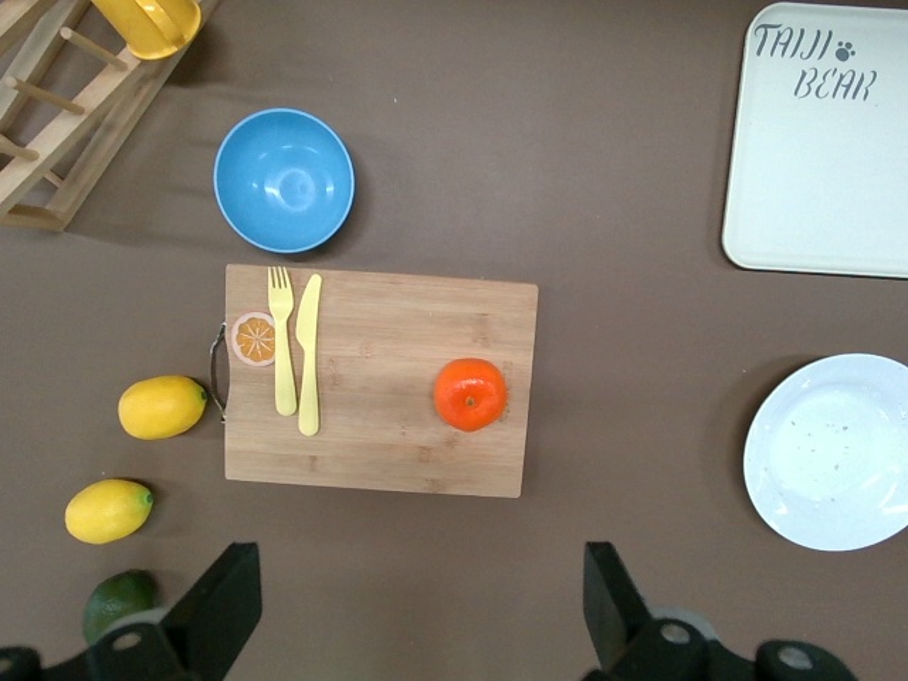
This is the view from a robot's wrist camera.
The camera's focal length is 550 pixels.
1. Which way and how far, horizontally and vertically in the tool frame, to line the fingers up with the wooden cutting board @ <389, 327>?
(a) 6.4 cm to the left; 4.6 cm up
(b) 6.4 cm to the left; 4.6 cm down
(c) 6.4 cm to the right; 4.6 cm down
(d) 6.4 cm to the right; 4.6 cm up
(a)
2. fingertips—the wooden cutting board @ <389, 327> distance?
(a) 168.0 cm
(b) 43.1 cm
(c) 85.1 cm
(b)
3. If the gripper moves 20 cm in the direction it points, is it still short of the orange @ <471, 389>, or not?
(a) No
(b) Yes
(b)
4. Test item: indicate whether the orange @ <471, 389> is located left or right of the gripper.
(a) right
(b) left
(a)
